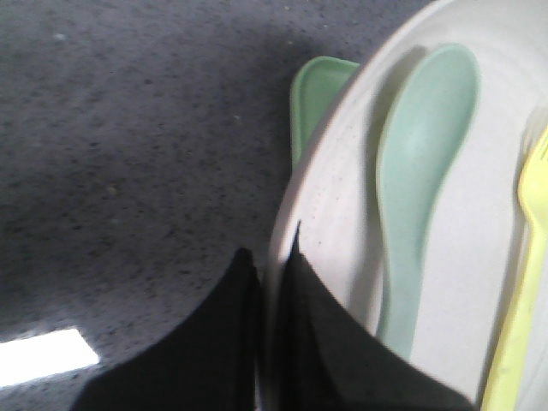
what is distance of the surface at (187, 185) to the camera 25.3 cm
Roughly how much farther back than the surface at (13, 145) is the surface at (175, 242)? 4.2 cm
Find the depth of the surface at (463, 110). 17.7 cm
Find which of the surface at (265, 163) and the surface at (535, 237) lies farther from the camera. the surface at (265, 163)
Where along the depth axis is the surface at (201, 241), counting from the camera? 25.5 cm
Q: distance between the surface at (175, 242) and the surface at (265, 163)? 8.3 cm
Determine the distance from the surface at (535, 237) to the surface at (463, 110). 8.7 cm
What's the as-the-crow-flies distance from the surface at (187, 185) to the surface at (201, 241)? 3.5 cm
